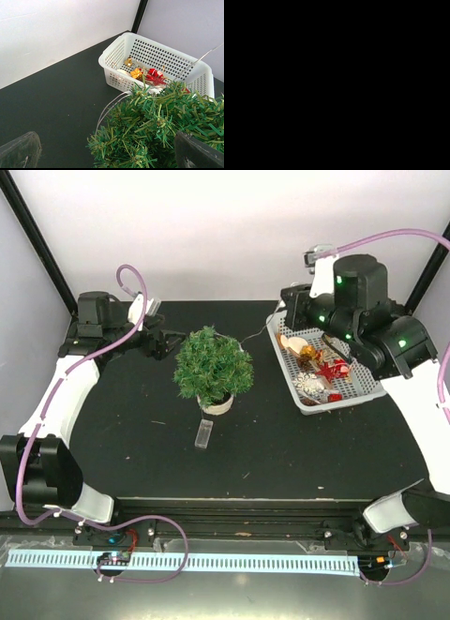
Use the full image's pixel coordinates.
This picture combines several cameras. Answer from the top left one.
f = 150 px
Ignoring left-right and up-down, how far ahead of the fingers along the approach axis is the tree @ (151, 137)?
1.5 in
left or right of the gripper, the tree @ (151, 137)?
right
